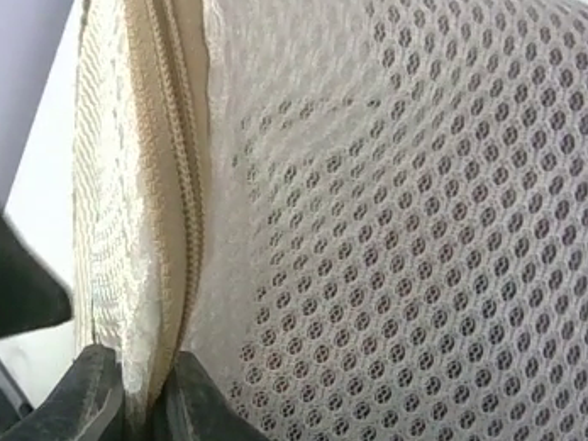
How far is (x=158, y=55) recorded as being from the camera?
4.45 inches

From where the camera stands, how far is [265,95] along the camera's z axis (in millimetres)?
136

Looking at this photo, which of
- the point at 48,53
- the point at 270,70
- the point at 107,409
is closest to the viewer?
the point at 107,409

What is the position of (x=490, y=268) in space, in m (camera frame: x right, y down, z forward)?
(0.036, 0.009, 0.147)

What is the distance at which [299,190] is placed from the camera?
5.47 inches

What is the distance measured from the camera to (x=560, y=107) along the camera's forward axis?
15.2 centimetres

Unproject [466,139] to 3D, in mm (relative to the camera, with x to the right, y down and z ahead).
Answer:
(31, -15, 146)

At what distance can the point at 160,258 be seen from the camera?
0.112 meters

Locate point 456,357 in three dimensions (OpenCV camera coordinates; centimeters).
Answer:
(3.0, 2.6, 14.6)

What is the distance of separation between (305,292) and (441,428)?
3.9 centimetres

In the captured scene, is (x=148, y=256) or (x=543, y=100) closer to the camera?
(x=148, y=256)

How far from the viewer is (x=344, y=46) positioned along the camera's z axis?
0.143 m

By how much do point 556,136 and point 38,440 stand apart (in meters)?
0.111

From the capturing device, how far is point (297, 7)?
14.2 centimetres

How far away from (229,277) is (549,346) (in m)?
0.065

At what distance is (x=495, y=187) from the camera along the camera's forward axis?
0.147 metres

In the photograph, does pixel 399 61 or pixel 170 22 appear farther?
pixel 399 61

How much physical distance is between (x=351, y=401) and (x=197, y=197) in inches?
2.05

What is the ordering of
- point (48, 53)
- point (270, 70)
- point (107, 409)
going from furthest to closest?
1. point (48, 53)
2. point (270, 70)
3. point (107, 409)

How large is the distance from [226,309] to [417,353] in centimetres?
3.8

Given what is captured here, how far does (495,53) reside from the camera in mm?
150

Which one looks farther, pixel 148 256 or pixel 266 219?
pixel 266 219
